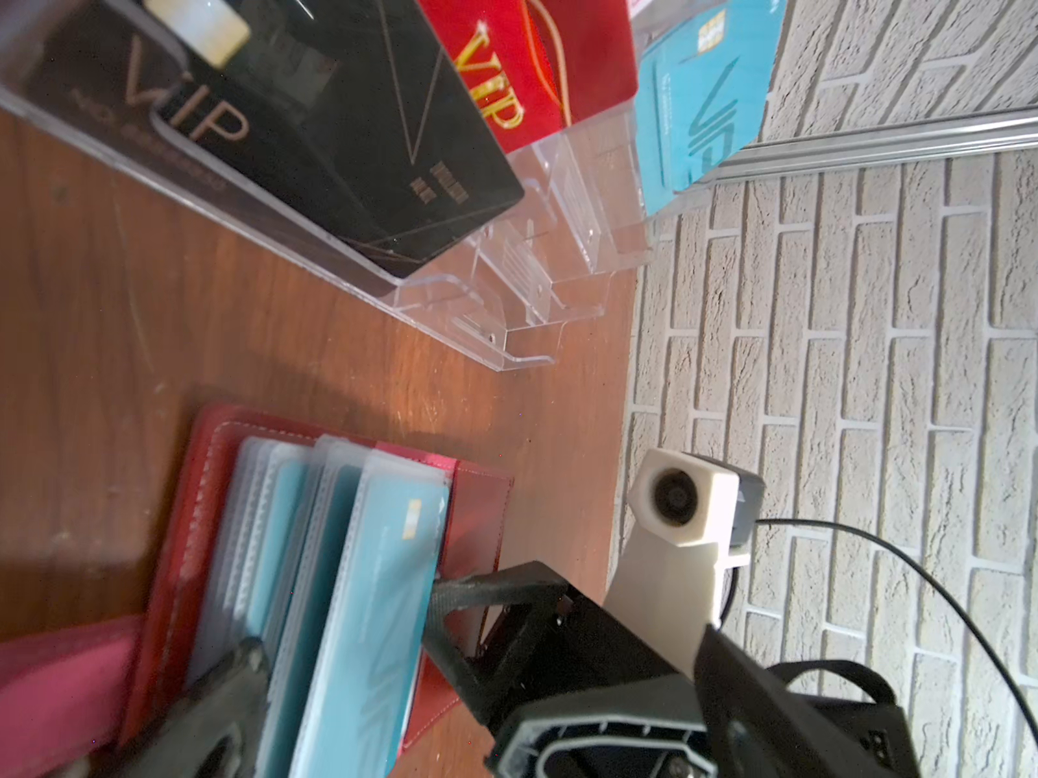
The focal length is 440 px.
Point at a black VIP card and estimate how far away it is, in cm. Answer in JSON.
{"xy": [336, 111], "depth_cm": 8.3}
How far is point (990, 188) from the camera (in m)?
0.565
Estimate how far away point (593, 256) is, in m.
0.209
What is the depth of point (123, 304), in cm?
8.1
